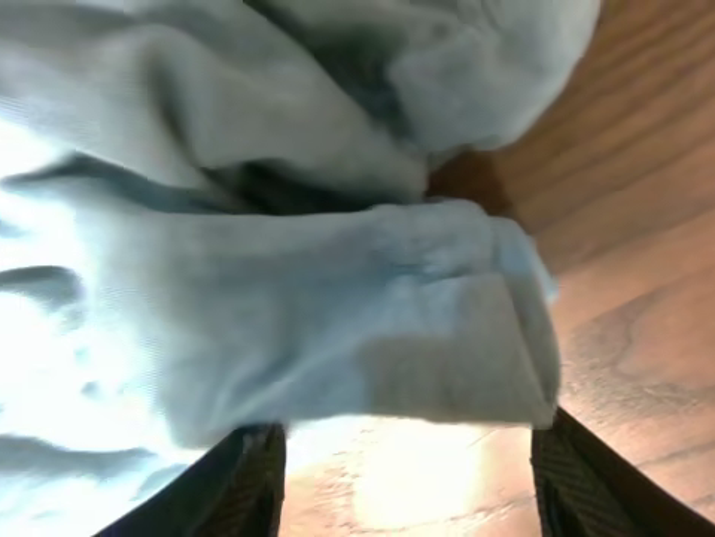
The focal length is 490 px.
You point straight at the cloth at column 209, row 278 after moving 35 mm left and 33 mm up.
Projected onto the approach axis, the distance from the fingertips to the cloth at column 209, row 278 comes to 7 mm.
